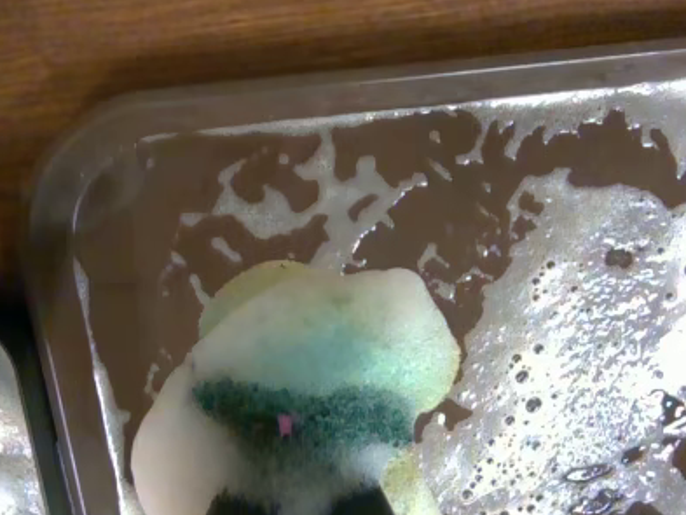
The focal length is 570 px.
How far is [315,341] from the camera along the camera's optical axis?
89 millimetres

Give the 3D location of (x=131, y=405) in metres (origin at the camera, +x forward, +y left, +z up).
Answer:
(0.206, 0.079, -0.055)

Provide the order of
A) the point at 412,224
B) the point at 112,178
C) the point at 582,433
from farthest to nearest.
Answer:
the point at 582,433 > the point at 412,224 > the point at 112,178

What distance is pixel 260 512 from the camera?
63 millimetres

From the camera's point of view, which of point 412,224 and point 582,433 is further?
point 582,433

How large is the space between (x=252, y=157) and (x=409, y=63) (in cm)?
6.4

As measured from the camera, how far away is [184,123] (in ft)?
0.61

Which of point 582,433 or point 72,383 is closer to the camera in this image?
point 72,383

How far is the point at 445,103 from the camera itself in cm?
20.2

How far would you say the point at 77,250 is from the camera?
0.623 feet

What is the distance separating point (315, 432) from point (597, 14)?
0.632 feet

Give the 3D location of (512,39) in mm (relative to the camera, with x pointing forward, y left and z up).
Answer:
(204, -60, 78)

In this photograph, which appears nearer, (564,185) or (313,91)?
(313,91)

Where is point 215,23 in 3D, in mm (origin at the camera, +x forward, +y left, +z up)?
(186, 43, 78)

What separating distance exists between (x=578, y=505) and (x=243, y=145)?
0.672 feet

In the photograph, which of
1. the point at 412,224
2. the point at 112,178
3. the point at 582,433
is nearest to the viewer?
the point at 112,178

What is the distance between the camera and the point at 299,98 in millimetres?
191

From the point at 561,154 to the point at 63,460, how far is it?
0.684 feet

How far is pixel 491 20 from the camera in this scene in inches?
7.93

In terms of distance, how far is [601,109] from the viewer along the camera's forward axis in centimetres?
21.2

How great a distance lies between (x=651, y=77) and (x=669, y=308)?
90 millimetres

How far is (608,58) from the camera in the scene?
0.669ft

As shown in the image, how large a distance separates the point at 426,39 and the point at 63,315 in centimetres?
15.8
